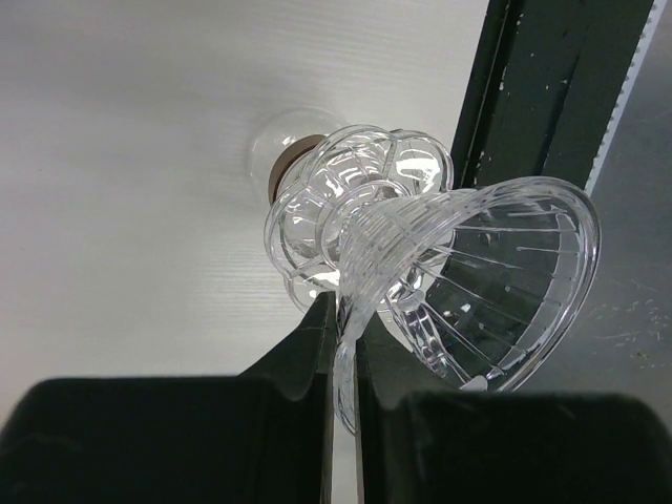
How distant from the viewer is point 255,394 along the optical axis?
1.32 inches

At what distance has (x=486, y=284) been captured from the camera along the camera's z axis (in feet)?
0.597

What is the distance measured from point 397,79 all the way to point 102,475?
12.54 inches

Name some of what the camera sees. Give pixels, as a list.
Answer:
- clear dripper (504, 273)
- glass carafe (286, 163)

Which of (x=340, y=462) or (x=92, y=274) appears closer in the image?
(x=92, y=274)

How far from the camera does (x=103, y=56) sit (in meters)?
0.254

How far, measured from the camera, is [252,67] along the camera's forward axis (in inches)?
10.96

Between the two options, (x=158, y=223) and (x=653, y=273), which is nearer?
(x=158, y=223)

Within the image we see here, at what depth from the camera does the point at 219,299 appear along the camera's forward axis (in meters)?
0.341

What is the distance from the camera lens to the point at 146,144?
281 mm

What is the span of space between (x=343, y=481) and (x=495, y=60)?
0.456 meters

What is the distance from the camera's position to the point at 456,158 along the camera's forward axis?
345mm

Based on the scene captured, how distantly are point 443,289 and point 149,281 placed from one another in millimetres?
237

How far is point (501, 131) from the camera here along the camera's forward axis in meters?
0.342

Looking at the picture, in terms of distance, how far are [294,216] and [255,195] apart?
13.2 centimetres

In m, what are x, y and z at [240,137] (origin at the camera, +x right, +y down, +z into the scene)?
(-0.072, -0.083, 0.294)

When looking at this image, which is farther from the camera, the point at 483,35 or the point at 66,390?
the point at 483,35

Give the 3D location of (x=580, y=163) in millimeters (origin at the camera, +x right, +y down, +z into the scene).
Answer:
(218, -82, 370)
